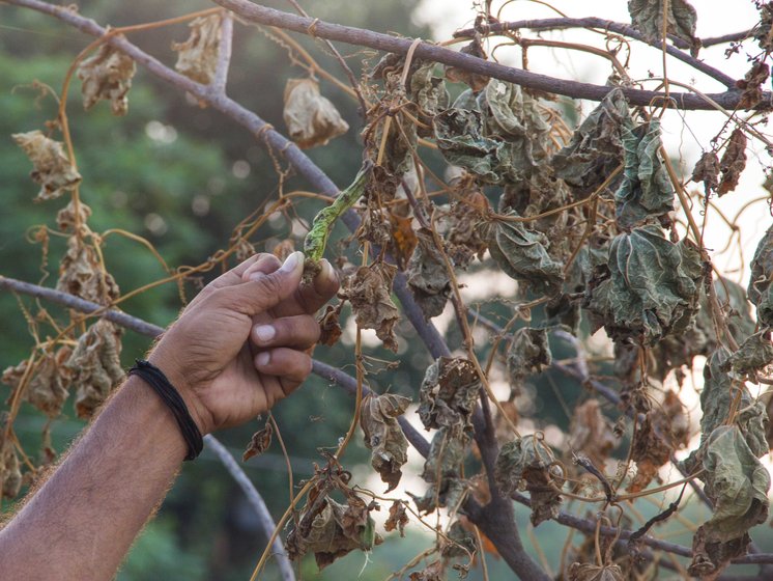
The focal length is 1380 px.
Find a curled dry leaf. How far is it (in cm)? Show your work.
Location: (646, 286)
Edges: (595, 330), (689, 241)
Span in pixels = √((689 - 595)² + (330 - 241)²) = 129 px
Physical span ≈ 7.9 cm
Depth = focal length · physical span / span in pixels = 1380 · 7.9 / 129 = 84.5 cm
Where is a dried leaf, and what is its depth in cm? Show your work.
Location: (729, 499)
Edges: (717, 572), (738, 426)
Span in pixels = √((738 - 717)² + (572 - 426)²) = 148 px
Physical span ≈ 8.7 cm
Depth = focal length · physical span / span in pixels = 1380 · 8.7 / 148 = 81.1 cm
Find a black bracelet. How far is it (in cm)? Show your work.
Location: (171, 404)
Edges: (141, 359), (201, 449)
Span in pixels = √((201 - 141)² + (449 - 359)²) = 108 px
Physical span ≈ 6.8 cm
Depth = focal length · physical span / span in pixels = 1380 · 6.8 / 108 = 86.9 cm
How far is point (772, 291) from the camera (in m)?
0.805
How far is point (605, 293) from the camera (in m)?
0.854
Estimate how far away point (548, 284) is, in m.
0.909
